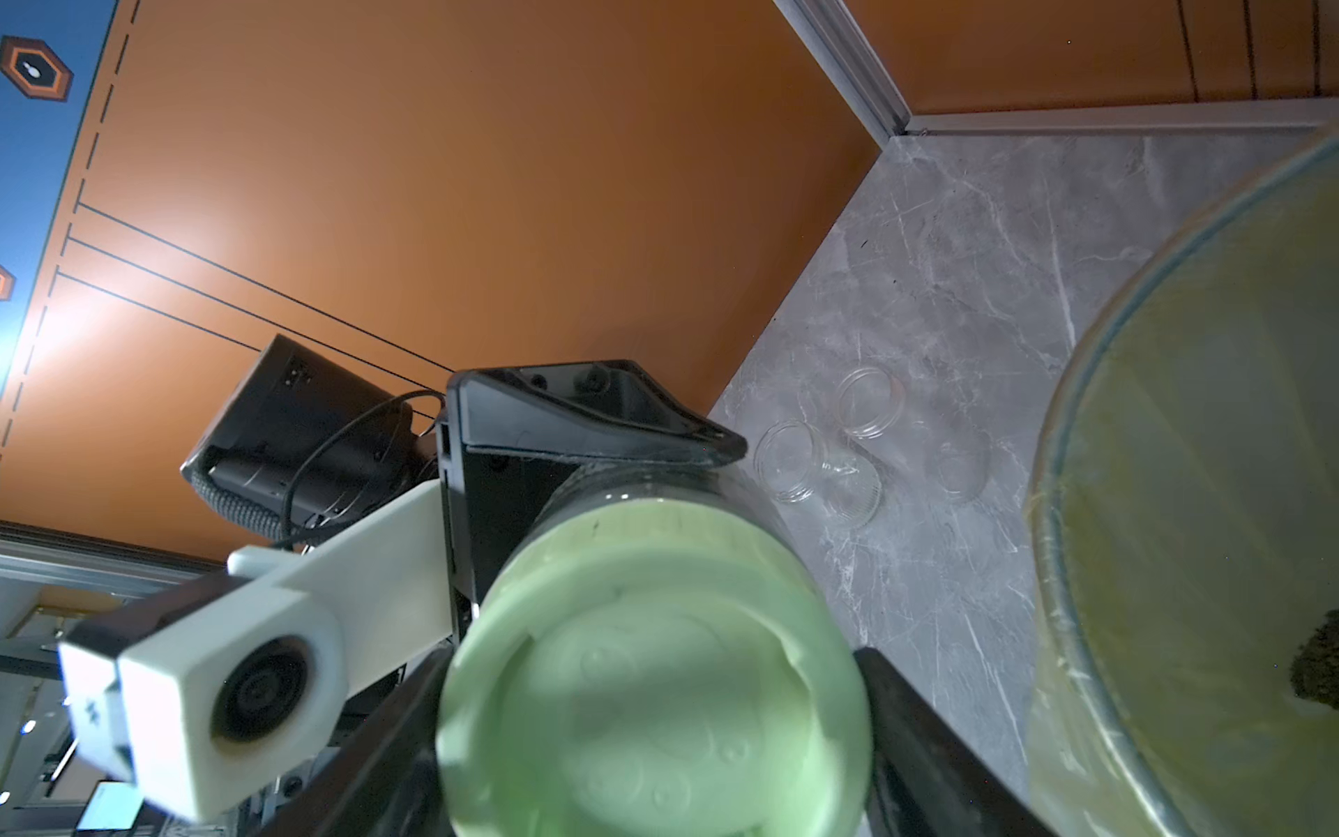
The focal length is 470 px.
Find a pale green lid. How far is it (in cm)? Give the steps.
Pixel: (653, 695)
Edge pixels: (451, 667), (856, 667)
Size in pixels = 856 - 451 = 405 px
Physical size: about 7.1 cm
Depth = focal length * physical size / size in pixels = 470 * 7.1 / 405 = 8.2 cm
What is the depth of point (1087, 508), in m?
0.166
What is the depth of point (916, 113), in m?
0.686
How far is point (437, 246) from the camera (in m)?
0.577
